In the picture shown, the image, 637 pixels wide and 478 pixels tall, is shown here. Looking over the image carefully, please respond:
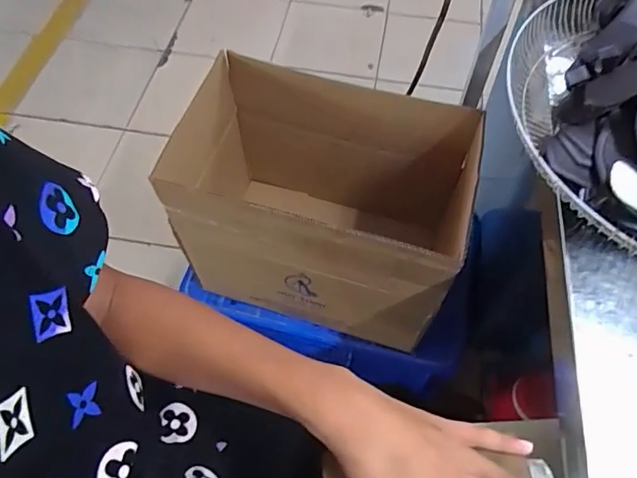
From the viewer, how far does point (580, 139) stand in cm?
48.9

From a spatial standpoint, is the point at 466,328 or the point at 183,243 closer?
the point at 183,243

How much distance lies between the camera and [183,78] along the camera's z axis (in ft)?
5.918

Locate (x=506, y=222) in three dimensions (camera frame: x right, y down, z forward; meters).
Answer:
(0.419, -0.036, 1.066)

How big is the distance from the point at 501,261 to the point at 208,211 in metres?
0.647

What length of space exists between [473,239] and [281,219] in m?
0.570

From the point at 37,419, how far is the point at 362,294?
21.39 inches

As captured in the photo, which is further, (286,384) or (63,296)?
(286,384)

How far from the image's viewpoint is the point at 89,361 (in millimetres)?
343

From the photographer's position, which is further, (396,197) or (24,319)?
(396,197)

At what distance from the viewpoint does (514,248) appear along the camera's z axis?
40.37 inches

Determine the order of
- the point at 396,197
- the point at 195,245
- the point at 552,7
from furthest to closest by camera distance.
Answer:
the point at 396,197 → the point at 195,245 → the point at 552,7

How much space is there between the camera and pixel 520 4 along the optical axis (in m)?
0.720

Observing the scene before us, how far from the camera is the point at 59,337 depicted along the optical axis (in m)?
0.317

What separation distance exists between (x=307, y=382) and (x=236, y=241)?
0.435m

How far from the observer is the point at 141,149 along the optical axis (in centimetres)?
163.4

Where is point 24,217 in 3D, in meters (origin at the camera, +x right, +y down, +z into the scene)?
(-0.187, -0.014, 0.315)

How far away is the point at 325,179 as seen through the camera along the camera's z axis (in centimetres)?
104.8

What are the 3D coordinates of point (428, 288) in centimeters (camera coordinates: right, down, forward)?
(16.1, 7.2, 70.4)

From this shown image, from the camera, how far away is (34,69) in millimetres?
1871

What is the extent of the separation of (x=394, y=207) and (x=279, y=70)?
393 mm

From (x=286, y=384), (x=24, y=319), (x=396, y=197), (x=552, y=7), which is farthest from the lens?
(x=396, y=197)

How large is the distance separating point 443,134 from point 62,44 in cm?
164.4
